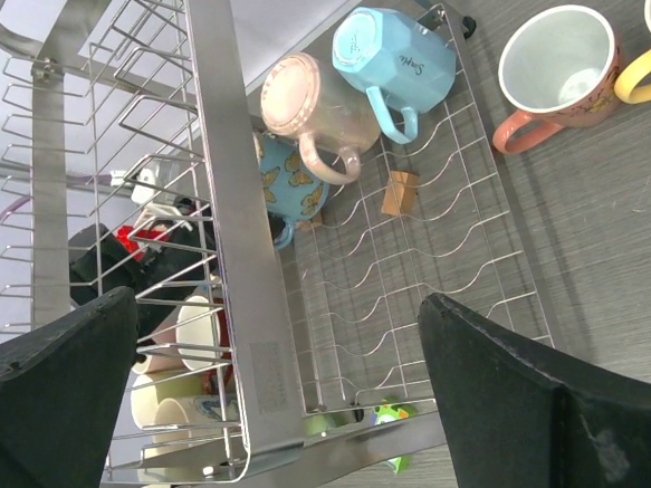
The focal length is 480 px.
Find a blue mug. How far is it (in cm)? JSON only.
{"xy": [392, 58], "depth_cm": 42.9}
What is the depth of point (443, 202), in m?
0.536
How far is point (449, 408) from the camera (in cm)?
12.2
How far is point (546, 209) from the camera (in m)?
0.459
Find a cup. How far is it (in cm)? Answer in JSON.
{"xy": [559, 61], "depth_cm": 41.7}
